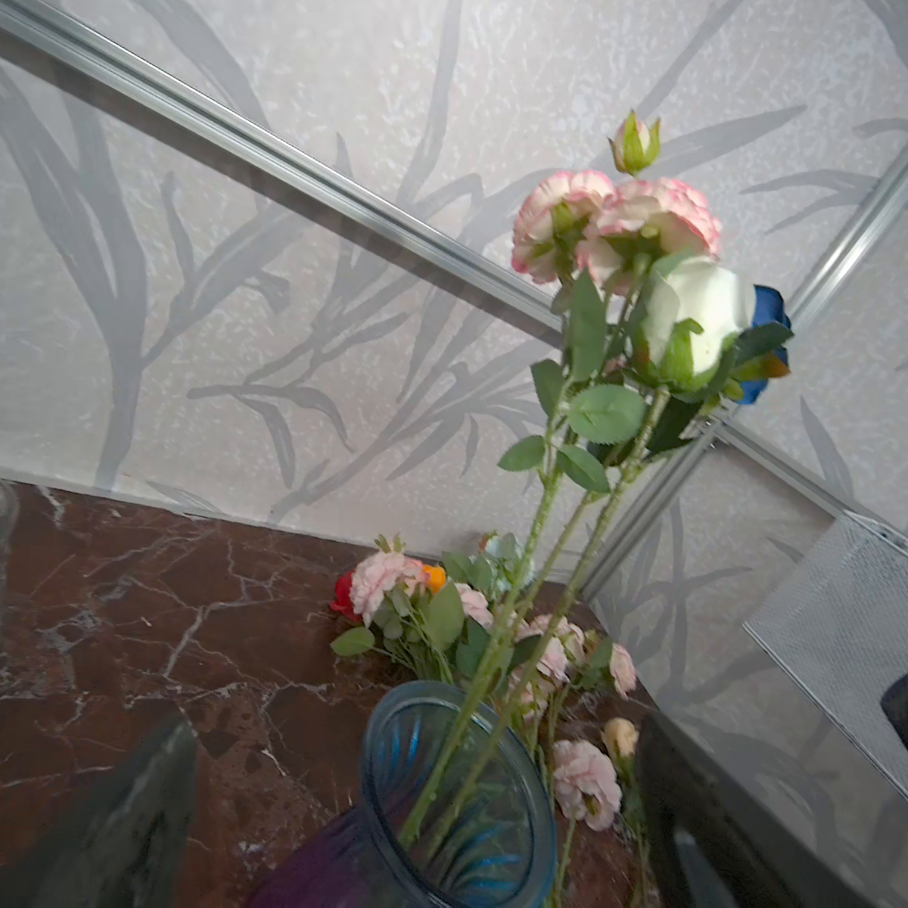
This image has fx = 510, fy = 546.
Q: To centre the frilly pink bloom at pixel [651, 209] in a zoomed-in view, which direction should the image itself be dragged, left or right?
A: left
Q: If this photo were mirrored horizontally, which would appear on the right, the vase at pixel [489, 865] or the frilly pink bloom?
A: the vase
